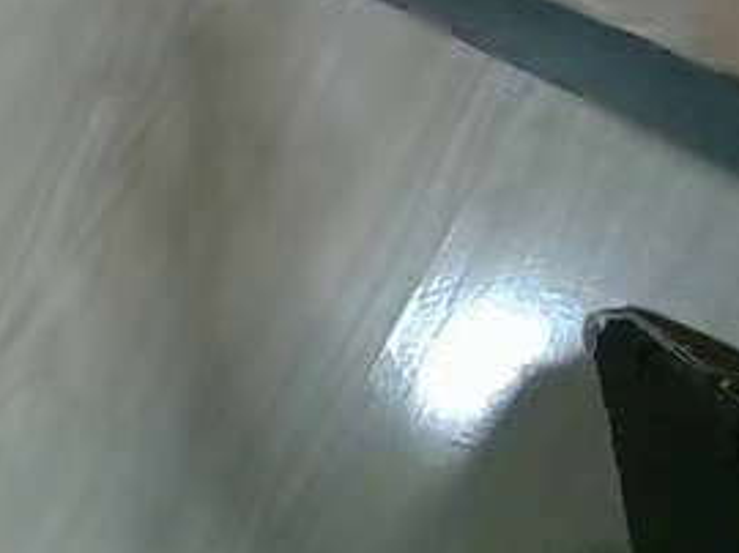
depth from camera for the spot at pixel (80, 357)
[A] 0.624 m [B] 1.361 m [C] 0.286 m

[A]

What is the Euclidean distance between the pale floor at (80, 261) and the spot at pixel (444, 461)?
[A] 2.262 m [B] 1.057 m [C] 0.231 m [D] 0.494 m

[C]

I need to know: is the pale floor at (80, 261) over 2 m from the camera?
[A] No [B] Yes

[A]

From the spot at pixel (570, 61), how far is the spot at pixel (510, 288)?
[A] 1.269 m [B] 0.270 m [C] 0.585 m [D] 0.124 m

[D]

